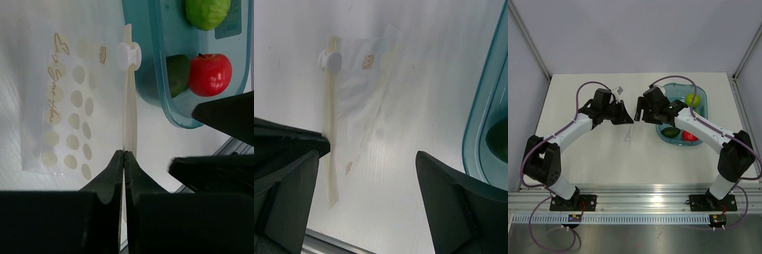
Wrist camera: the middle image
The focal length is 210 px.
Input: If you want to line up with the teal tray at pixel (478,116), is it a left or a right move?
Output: right
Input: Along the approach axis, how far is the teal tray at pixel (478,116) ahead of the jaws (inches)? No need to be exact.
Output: approximately 4 inches
